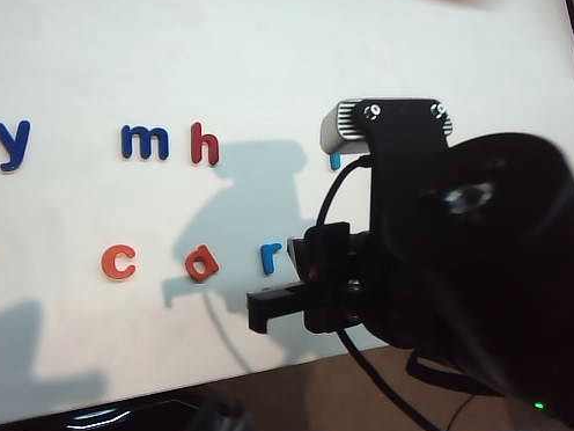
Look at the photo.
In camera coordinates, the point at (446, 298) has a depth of 16 centimetres.
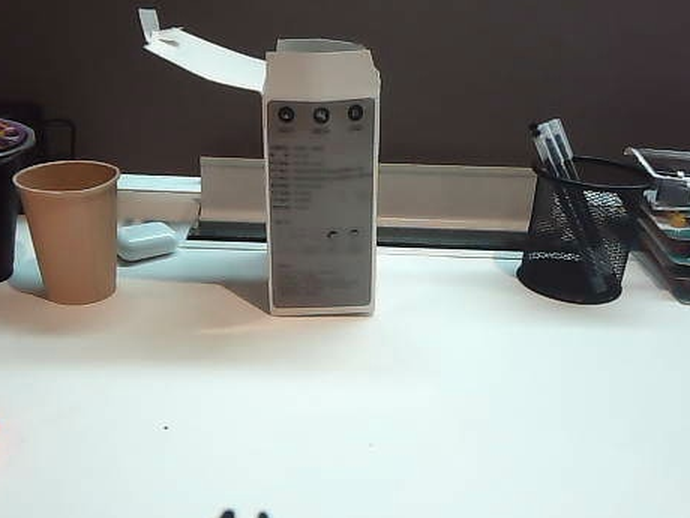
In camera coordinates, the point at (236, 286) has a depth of 55 centimetres.
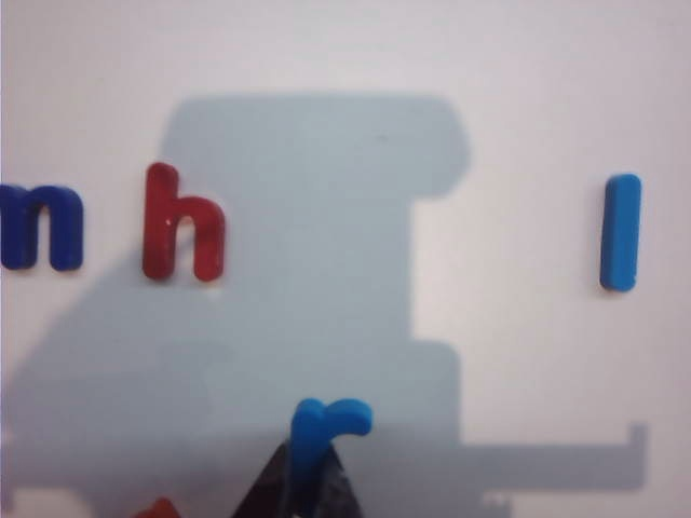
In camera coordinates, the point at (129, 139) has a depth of 14 centimetres.
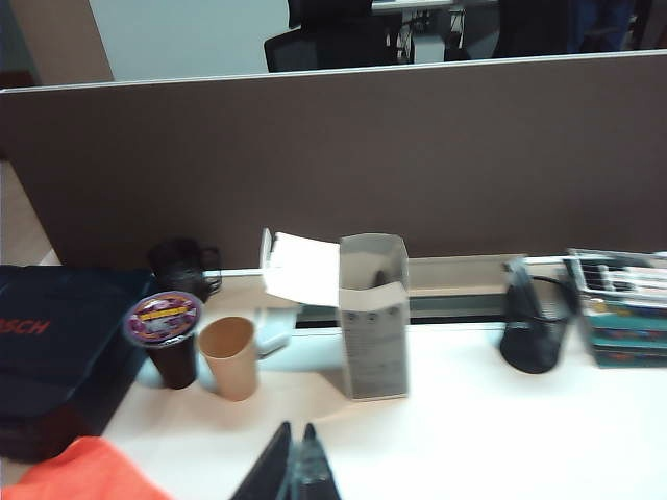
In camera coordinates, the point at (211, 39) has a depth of 265 centimetres.
